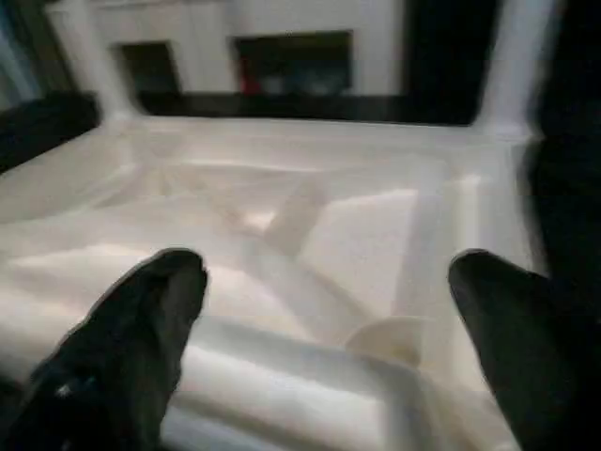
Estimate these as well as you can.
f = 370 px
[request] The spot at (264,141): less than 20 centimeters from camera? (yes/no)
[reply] No
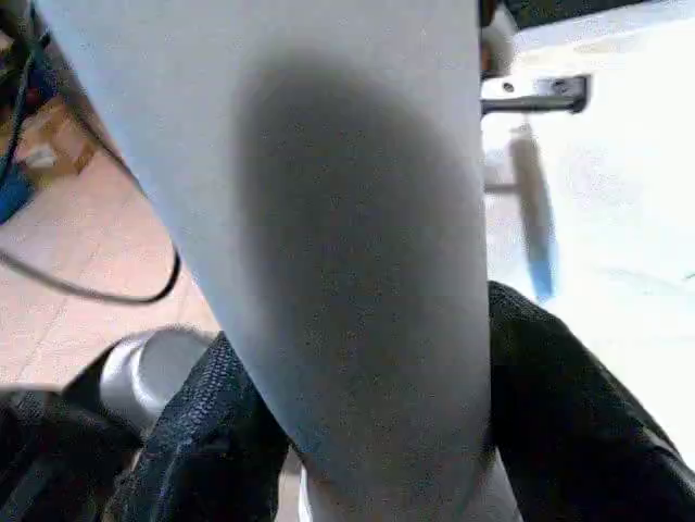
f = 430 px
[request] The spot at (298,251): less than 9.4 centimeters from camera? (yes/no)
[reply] Yes
